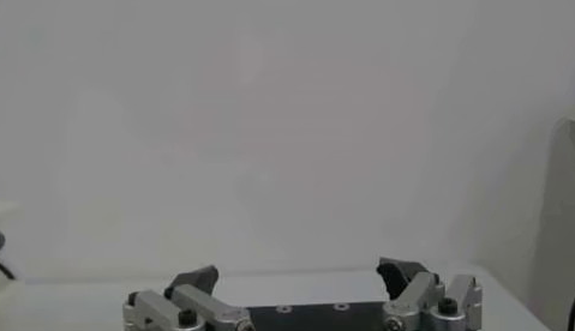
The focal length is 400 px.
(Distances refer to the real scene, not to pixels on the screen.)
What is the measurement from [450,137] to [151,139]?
41.8 centimetres

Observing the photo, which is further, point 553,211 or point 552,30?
point 553,211

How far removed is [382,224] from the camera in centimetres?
57.6

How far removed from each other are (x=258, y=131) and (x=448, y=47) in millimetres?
272

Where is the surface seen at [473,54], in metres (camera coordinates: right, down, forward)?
(0.240, -0.143, 0.519)

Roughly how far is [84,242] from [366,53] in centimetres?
50.6

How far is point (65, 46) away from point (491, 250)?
67.3cm

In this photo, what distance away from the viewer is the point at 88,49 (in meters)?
0.546

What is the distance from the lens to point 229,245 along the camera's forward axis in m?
0.595

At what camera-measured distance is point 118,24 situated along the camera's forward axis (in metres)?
0.537

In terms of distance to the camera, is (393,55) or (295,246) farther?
(295,246)

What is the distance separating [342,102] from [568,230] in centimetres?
36.6

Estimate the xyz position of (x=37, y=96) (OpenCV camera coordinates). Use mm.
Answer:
(-361, -100, 562)

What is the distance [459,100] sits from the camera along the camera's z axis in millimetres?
533

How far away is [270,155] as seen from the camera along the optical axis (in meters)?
0.563

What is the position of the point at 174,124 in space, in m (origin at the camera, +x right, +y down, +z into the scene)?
(-0.161, -0.058, 0.561)

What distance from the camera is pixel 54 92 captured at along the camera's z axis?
56.0 cm

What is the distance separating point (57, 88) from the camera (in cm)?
55.9

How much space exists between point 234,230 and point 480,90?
0.392 metres

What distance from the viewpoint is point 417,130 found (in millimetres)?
544
